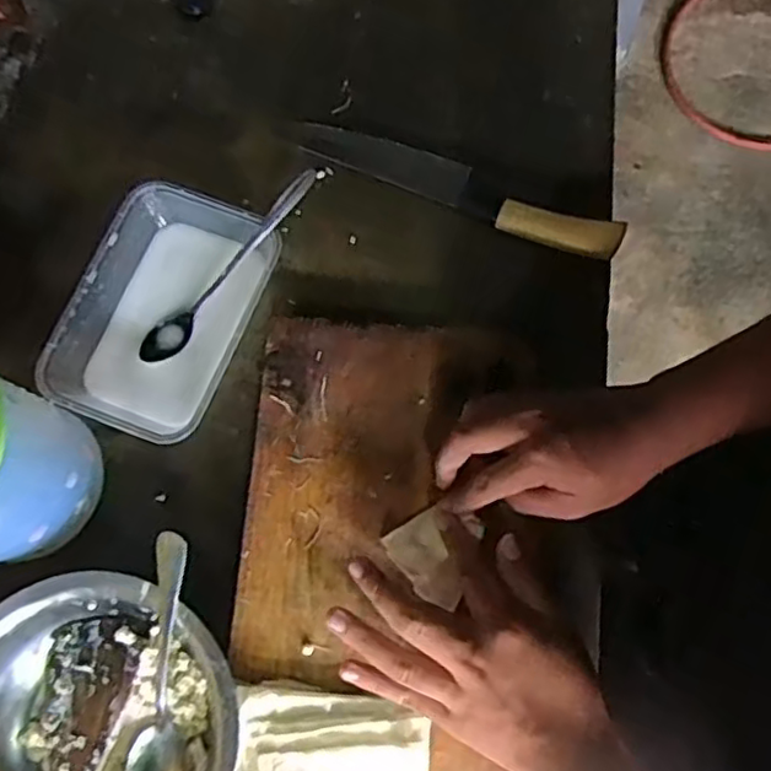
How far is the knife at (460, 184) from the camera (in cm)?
56.2
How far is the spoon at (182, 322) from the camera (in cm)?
53.0
